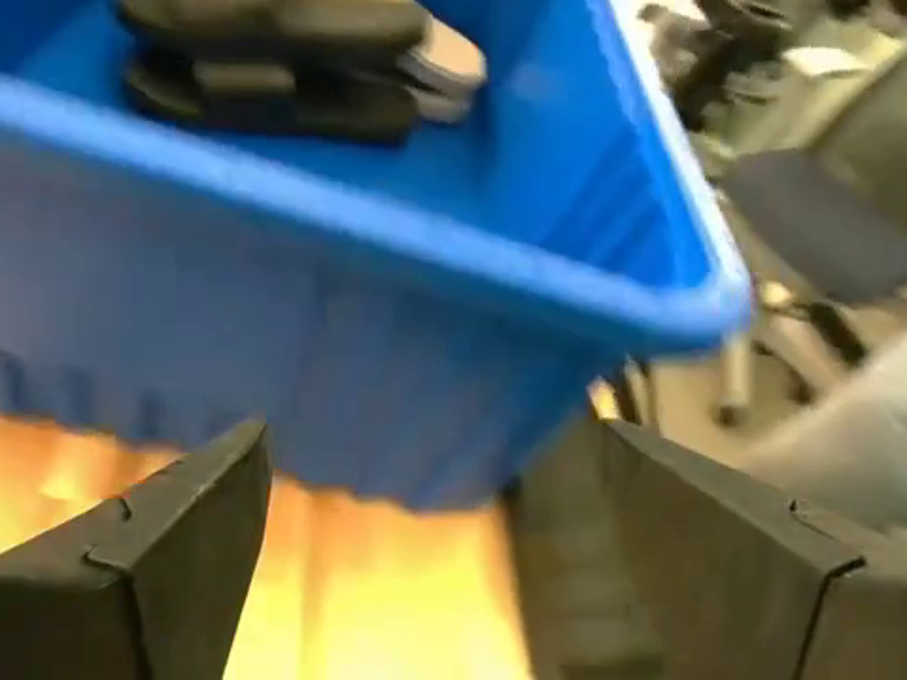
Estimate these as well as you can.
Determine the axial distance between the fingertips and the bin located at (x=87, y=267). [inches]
4.6 inches.
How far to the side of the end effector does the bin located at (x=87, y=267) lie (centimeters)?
11.9 centimeters left.
